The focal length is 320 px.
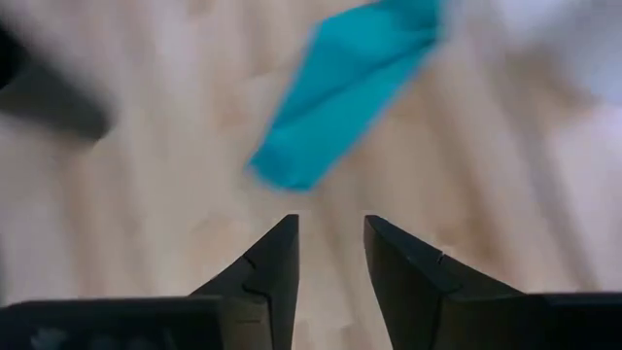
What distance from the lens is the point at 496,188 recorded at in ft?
1.193

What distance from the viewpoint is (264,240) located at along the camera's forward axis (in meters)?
0.083

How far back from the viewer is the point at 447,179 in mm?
361

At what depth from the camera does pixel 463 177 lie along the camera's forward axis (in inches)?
14.29

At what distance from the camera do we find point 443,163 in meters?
0.364

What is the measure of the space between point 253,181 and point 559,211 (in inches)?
13.87

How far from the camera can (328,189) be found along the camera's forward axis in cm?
34.9

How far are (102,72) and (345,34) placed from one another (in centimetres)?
27.3

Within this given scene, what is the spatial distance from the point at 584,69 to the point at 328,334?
1.467ft

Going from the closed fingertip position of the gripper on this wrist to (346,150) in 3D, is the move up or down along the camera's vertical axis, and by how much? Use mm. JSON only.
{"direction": "up", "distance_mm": 46}

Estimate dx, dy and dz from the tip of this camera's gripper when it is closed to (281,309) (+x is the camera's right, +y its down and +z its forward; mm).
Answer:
(-16, 9, -44)

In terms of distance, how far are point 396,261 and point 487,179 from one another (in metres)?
0.337

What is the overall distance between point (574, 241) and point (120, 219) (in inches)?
19.63

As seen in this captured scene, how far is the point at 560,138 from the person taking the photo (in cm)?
38.0

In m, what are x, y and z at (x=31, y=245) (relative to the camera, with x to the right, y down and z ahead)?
(-0.275, 0.070, 0.311)

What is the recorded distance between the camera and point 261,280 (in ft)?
0.206

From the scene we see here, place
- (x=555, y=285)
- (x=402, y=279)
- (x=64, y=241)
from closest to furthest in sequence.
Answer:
(x=402, y=279) → (x=64, y=241) → (x=555, y=285)

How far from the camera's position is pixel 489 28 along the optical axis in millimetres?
400

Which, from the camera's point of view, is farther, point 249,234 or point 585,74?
point 585,74

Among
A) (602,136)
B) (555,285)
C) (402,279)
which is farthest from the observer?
(602,136)

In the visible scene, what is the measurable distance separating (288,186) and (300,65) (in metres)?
0.141

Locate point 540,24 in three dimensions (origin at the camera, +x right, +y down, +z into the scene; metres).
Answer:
(0.298, -0.193, 0.405)

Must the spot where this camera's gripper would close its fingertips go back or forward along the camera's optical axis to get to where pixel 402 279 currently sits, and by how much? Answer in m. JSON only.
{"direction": "back", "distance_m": 0.031}

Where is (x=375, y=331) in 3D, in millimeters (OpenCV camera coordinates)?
(68, 162, 327)

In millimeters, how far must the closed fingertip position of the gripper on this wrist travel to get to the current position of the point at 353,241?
241

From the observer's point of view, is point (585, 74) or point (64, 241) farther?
point (585, 74)

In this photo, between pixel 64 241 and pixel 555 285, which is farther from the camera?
pixel 555 285
